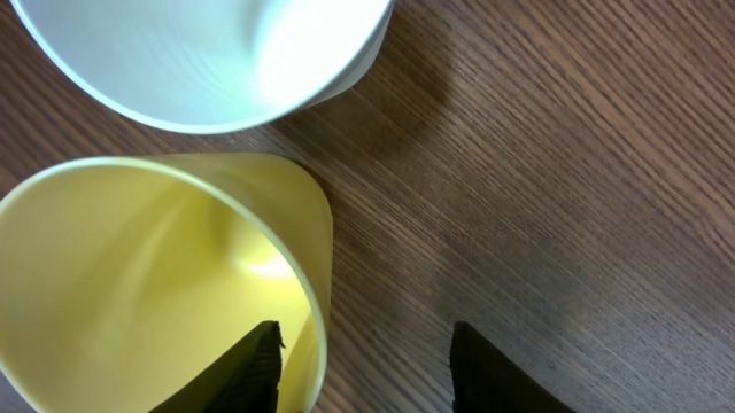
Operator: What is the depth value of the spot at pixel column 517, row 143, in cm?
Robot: 14.4 cm or so.
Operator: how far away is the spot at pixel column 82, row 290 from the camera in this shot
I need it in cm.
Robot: Roughly 10.2 cm from the viewpoint.
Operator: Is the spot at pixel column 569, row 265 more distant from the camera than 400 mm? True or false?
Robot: false
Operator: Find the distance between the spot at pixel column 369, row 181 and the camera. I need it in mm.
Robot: 153 mm.
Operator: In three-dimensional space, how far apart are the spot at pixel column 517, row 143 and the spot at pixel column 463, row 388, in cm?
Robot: Just about 9.6 cm.
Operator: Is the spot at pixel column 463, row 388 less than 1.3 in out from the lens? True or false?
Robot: false
